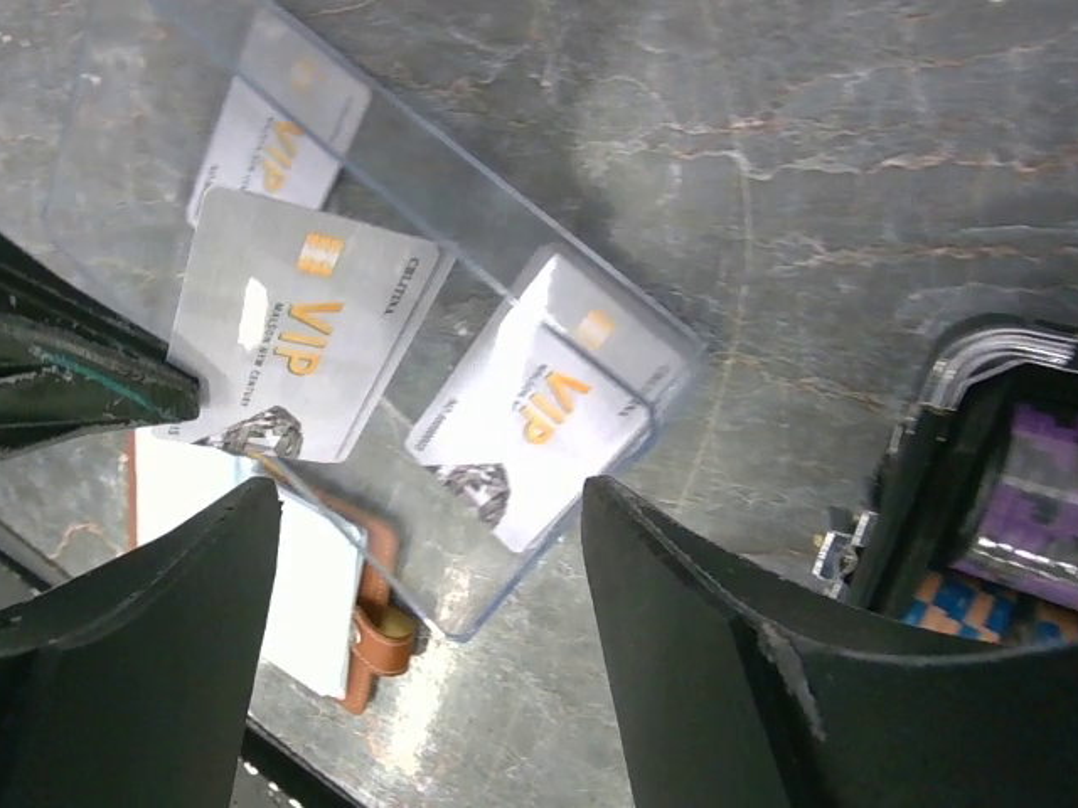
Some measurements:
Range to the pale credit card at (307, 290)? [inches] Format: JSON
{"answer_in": 6.8}

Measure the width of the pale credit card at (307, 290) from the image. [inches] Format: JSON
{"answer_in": 2.3}

